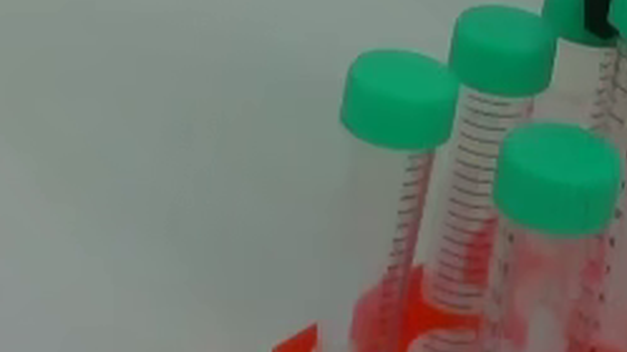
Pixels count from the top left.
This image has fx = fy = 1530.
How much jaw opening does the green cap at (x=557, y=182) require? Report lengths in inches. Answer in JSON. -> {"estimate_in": 0.8}
